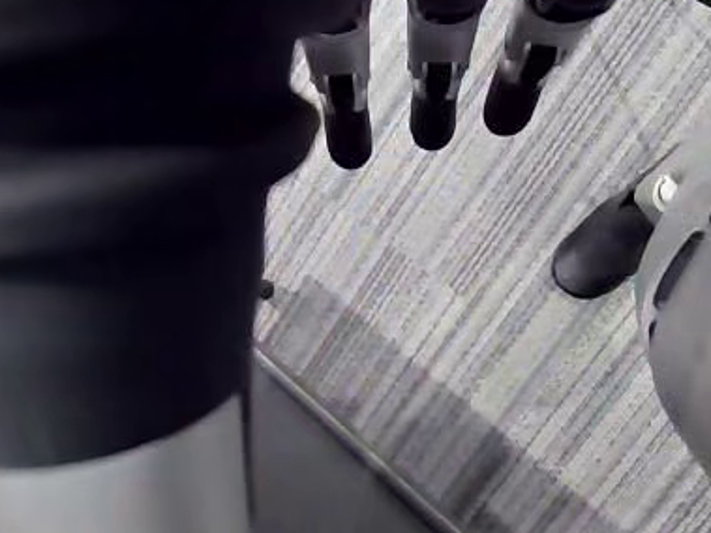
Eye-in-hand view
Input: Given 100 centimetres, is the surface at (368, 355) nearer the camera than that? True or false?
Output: true
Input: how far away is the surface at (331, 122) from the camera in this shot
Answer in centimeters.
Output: 15.3 centimetres
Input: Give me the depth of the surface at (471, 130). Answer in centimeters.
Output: 61.9 centimetres
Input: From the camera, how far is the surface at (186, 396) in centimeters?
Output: 6.0 centimetres
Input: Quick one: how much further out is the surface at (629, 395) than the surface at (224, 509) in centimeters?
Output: 48.6 centimetres
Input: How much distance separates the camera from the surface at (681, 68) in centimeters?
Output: 54.3 centimetres
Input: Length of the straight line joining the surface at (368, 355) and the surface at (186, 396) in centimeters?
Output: 60.5 centimetres
